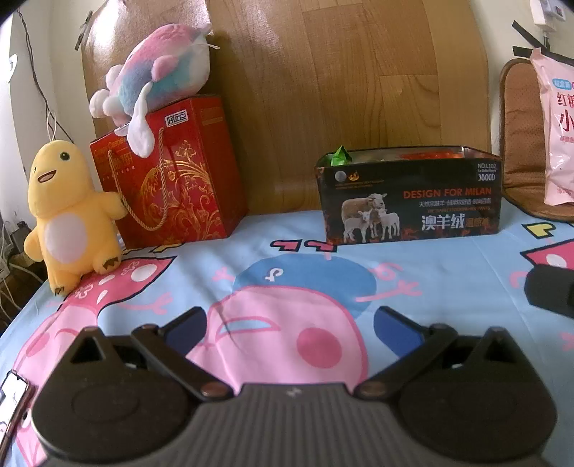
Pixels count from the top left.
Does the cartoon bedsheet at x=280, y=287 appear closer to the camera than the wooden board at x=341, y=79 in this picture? Yes.
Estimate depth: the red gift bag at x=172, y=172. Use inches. 12.6in.
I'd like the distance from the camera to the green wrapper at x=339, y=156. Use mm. 289mm.
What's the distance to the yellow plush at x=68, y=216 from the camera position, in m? 0.265m.
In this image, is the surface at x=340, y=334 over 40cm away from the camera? No.
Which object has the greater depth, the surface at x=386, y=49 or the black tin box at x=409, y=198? The surface at x=386, y=49.
